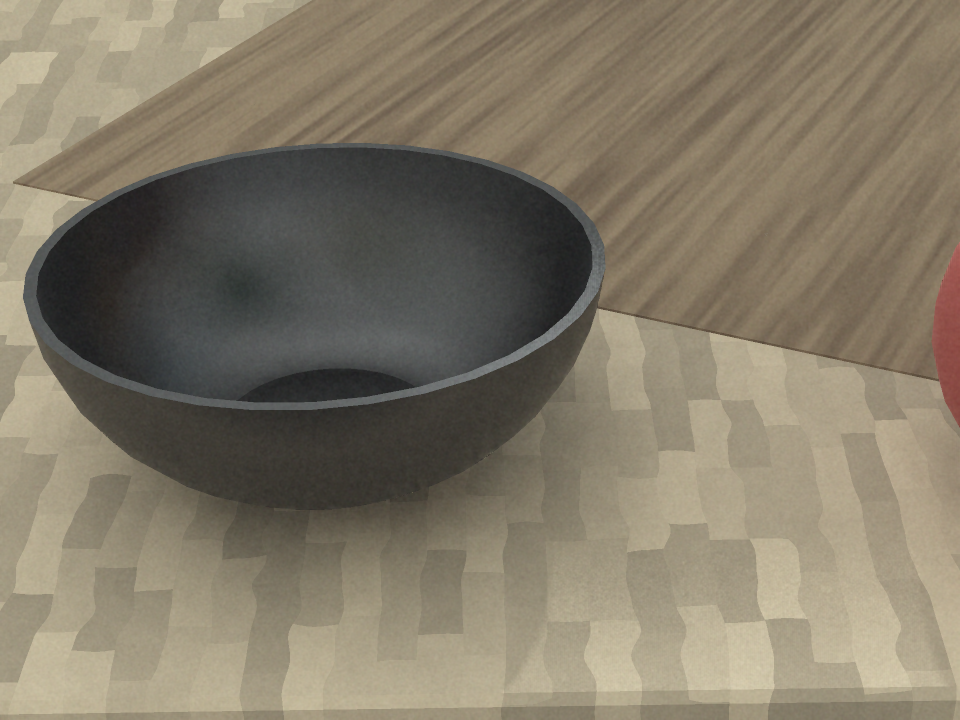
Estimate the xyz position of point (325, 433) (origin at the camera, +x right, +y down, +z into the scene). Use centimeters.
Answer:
(-3.2, 1.5, 40.2)

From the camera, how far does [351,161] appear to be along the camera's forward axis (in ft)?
1.683

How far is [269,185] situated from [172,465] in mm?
115

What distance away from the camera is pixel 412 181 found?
1.678ft

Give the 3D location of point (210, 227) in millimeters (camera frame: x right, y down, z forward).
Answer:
(-70, -35, 509)

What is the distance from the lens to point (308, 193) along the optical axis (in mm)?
515

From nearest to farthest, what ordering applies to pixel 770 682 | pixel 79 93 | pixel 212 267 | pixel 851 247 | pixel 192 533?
pixel 770 682, pixel 192 533, pixel 212 267, pixel 851 247, pixel 79 93

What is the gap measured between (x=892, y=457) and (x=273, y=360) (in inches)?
6.24

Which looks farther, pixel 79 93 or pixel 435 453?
pixel 79 93

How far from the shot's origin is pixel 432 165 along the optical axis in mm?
508

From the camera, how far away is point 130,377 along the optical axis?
1.568 feet

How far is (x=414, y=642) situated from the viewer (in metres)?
0.409

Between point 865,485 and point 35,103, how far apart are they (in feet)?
1.139

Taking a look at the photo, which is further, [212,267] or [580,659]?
[212,267]

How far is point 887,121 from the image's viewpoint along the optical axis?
2.094 feet

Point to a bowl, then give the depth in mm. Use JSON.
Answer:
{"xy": [317, 317], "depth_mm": 513}

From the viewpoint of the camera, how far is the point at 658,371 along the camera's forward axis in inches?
19.84

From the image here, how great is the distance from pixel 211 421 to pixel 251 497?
0.099 feet
